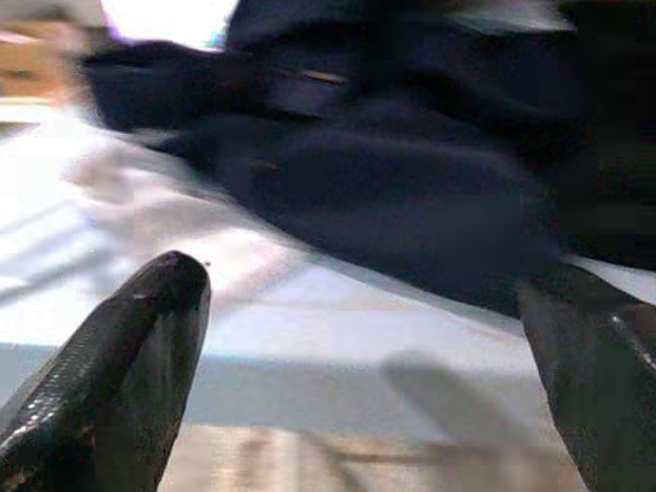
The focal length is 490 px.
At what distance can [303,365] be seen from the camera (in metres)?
0.156

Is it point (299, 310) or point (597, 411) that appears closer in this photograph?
point (597, 411)

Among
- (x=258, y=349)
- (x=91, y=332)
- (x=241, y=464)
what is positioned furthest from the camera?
(x=241, y=464)

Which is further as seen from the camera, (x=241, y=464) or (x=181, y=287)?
(x=241, y=464)

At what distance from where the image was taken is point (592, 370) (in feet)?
0.248

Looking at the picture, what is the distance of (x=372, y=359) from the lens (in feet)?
0.506

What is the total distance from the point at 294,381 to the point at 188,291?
0.267ft

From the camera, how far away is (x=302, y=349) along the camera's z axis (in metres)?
0.158

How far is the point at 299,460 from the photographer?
0.925m

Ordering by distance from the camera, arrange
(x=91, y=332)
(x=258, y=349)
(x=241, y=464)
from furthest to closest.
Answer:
(x=241, y=464) → (x=258, y=349) → (x=91, y=332)

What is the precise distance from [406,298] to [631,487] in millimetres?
108

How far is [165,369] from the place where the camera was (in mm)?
76

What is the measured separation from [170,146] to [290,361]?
0.441 ft

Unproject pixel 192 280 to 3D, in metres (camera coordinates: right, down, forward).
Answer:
(-0.025, 0.006, 0.090)

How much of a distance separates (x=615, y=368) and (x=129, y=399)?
69mm

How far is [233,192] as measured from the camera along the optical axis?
210 mm

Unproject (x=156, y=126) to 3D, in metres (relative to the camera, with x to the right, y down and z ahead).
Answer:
(-0.086, -0.060, 0.242)

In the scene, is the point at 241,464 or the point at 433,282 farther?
the point at 241,464

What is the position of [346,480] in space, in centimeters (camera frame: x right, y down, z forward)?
(3.4, 43.2, 89.2)

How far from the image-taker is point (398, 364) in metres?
0.153

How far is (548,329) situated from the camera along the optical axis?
0.089 metres

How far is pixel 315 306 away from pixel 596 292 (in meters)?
0.105
